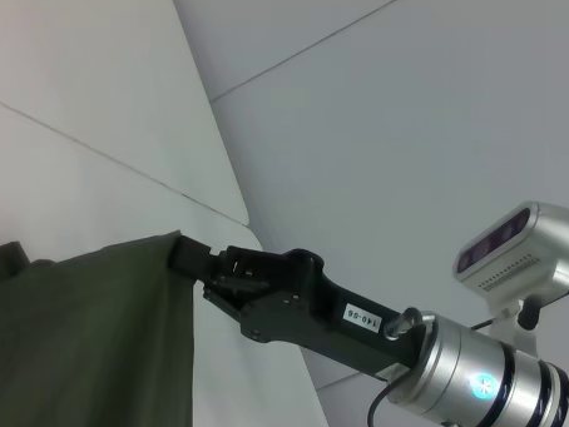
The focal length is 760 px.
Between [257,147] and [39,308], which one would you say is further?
[257,147]

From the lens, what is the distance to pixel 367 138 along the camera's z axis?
867 mm

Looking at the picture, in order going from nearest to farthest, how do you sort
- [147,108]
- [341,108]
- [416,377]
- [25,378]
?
[25,378] → [416,377] → [147,108] → [341,108]

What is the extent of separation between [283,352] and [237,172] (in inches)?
9.68

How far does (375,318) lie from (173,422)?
5.53 inches

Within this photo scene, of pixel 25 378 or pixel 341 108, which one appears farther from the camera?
pixel 341 108

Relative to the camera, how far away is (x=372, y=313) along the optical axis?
18.30 inches

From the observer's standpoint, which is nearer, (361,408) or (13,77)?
(13,77)

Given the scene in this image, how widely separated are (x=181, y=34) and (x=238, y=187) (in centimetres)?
20.7

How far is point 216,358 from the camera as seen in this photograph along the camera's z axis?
610mm

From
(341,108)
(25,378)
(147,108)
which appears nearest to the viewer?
(25,378)

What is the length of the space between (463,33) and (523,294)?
1.444 ft

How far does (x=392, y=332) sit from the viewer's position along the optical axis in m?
0.456

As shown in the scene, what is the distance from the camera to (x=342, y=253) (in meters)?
0.856

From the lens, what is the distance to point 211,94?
94.4cm

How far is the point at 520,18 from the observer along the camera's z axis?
83.1 cm

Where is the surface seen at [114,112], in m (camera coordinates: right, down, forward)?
(-0.143, -0.085, 0.645)

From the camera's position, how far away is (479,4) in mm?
848

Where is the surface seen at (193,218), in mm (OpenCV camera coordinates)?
(-84, 5, 704)

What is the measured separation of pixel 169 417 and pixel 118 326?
0.233 ft

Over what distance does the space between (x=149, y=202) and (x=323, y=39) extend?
1.221ft

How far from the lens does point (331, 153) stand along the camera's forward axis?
87.9 cm

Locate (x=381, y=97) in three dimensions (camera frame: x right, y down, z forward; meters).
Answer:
(0.109, -0.131, 0.870)
